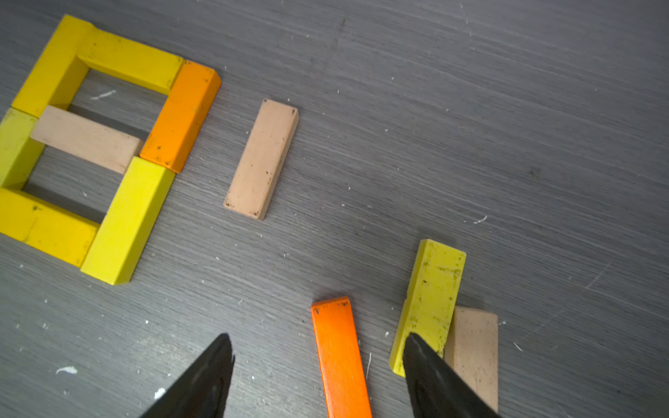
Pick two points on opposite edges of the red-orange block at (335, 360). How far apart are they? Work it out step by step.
Physical size ≈ 2.8 cm
Edge pixels: (319, 363), (360, 356)
Size in the image = √((360 − 319)² + (363 − 356)²) = 42 px
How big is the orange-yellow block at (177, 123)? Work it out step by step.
Physical size ≈ 8.7 cm
Edge pixels: (160, 164), (204, 66)
Size in the image = √((204 − 160)² + (164 − 66)²) = 107 px
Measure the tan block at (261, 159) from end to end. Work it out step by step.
Physical size ≈ 9.0 cm
Edge pixels: (242, 214), (282, 103)
Size in the image = √((282 − 242)² + (214 − 103)²) = 118 px
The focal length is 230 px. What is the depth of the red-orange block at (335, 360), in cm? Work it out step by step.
Distance = focal length × physical size / size in the image = 230 × 2.8 / 42 = 15.3 cm
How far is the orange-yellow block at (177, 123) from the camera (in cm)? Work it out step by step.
Distance = focal length × physical size / size in the image = 230 × 8.7 / 107 = 18.7 cm
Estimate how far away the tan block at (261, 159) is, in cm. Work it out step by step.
Distance = focal length × physical size / size in the image = 230 × 9.0 / 118 = 17.5 cm
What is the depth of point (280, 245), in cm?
18.7
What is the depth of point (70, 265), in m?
0.191
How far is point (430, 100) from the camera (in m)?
0.203
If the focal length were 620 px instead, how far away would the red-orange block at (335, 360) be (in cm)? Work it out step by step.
Distance = focal length × physical size / size in the image = 620 × 2.8 / 42 = 41.3 cm
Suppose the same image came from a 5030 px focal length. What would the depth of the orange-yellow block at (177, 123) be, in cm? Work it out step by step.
Distance = focal length × physical size / size in the image = 5030 × 8.7 / 107 = 409.0 cm
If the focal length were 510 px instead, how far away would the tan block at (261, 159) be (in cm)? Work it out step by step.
Distance = focal length × physical size / size in the image = 510 × 9.0 / 118 = 38.9 cm
